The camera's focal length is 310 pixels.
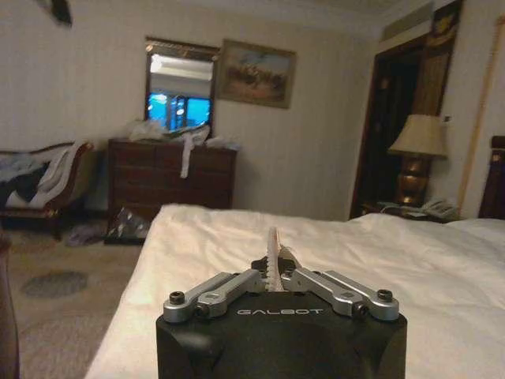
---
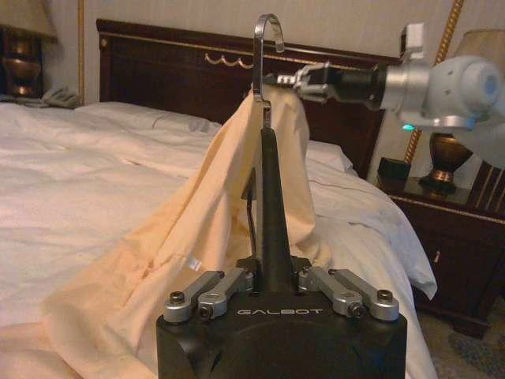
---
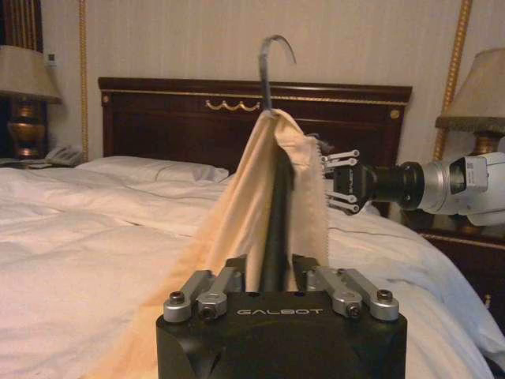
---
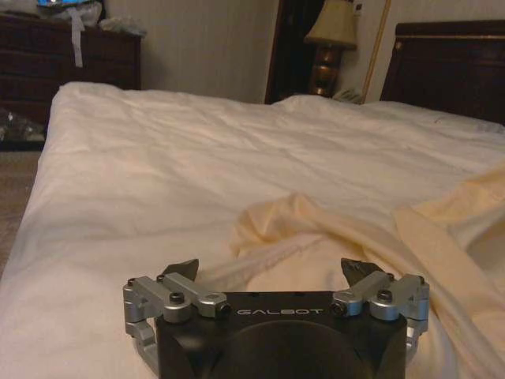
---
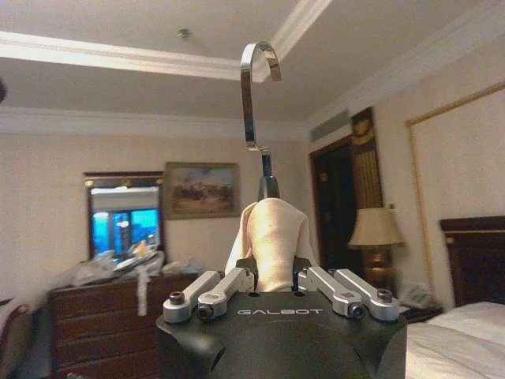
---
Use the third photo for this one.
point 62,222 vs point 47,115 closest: point 62,222
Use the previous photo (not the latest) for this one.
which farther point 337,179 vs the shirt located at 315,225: point 337,179
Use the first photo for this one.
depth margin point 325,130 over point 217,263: 2.8 m
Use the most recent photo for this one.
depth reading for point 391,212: 2.7 m
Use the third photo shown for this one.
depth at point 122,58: 2.1 m
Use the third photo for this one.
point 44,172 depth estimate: 1.4 m
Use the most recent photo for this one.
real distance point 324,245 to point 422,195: 1.5 m
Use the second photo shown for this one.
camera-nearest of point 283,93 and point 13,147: point 283,93
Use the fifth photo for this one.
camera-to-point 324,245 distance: 3.8 m
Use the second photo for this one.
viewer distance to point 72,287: 0.4 m
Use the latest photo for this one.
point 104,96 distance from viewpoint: 2.8 m
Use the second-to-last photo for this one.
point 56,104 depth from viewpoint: 1.0 m
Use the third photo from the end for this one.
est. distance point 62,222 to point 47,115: 2.0 m
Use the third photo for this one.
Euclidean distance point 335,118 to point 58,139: 2.1 m
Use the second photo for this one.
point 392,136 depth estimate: 1.8 m
